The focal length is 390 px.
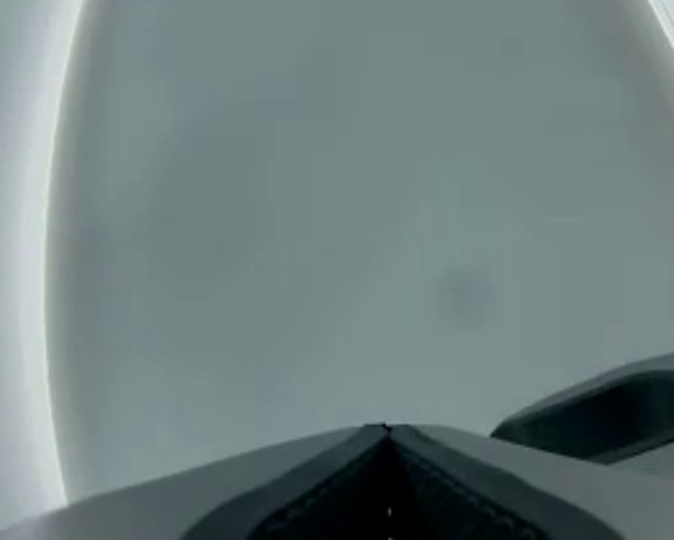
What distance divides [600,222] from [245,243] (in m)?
0.327

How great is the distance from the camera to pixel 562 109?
0.310m

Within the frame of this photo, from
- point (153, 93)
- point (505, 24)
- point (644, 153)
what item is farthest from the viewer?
point (153, 93)

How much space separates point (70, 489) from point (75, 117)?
454mm

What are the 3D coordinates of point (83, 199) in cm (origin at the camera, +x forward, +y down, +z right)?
(41.7, -7.8, -29.9)

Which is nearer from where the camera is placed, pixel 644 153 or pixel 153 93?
pixel 644 153

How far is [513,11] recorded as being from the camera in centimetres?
32.9

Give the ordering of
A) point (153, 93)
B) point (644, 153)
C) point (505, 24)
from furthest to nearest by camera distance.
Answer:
1. point (153, 93)
2. point (505, 24)
3. point (644, 153)

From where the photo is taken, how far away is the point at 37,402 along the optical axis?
396 millimetres

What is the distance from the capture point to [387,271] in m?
0.336

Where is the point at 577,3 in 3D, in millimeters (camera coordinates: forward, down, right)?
(314, -285, 253)

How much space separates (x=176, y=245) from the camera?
38.5 centimetres

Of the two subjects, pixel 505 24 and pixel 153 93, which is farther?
pixel 153 93

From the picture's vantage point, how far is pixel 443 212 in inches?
12.91

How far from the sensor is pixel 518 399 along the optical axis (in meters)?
0.302

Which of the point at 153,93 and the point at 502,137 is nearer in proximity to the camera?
the point at 502,137

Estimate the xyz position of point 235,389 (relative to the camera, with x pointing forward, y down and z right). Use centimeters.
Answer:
(36.1, 11.3, -9.7)

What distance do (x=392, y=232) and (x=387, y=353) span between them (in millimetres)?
106

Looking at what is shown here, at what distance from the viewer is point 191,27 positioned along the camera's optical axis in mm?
415

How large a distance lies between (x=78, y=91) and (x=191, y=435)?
17.68 inches

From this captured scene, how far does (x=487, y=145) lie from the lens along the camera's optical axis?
1.061 feet

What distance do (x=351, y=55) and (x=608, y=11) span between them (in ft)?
0.945

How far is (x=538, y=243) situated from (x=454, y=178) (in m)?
0.094
